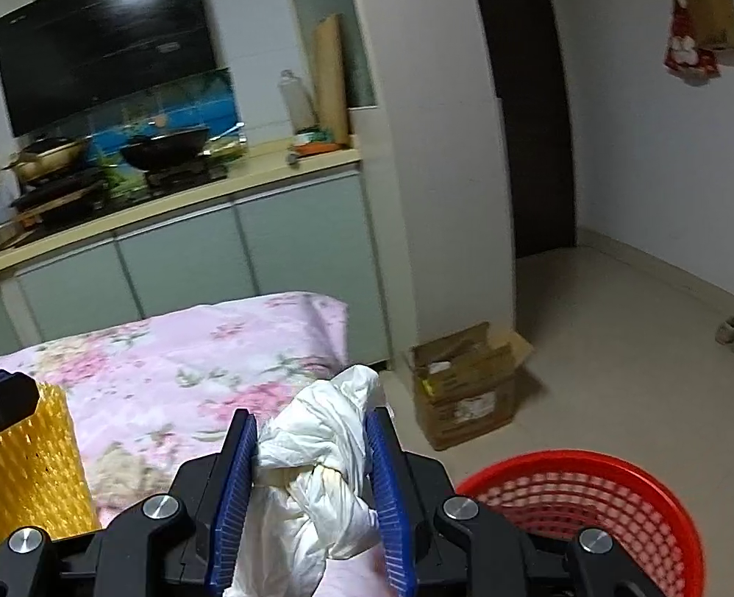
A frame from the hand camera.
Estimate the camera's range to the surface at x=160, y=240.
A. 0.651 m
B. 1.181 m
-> B.
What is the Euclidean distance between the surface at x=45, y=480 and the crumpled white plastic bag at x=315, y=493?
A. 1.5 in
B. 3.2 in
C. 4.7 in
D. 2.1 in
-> C.
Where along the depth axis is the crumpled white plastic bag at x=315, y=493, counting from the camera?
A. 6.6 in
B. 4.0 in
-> B.
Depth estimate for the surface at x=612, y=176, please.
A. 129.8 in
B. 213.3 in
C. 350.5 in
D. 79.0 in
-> D.
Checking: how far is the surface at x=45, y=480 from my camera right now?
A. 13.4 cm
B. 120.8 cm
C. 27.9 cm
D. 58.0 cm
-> A.
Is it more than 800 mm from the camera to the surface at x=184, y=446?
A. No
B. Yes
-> A.
